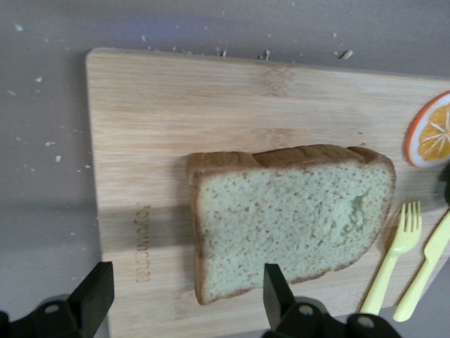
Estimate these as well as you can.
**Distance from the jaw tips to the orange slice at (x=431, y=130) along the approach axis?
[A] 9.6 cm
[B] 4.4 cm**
B

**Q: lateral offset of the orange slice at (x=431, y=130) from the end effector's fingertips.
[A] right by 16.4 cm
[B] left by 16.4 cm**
A

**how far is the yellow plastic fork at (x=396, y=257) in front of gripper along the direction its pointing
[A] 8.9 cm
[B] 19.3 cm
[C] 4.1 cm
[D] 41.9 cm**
A

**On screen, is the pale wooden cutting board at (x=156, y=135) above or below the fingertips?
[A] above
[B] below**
A

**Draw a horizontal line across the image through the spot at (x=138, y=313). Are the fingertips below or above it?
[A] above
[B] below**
A

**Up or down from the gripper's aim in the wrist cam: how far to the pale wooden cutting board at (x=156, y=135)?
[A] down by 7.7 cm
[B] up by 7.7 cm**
B

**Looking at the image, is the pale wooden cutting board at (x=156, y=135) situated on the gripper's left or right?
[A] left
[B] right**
A

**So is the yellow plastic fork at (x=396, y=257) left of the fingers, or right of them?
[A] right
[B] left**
A

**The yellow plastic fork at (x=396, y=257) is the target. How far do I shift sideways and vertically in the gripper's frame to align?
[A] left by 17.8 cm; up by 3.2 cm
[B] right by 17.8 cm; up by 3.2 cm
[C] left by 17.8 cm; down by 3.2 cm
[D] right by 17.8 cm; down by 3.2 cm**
D

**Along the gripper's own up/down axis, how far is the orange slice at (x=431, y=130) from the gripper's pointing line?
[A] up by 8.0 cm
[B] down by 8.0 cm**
A

